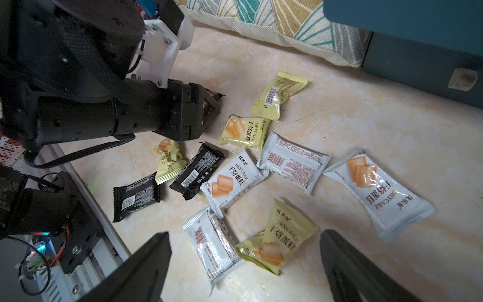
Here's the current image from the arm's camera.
To be level with the cookies @ (229, 180), the gripper must still advance 0.12 meters.
In the photo, the cookies @ (229, 180) is found to the left of the gripper.
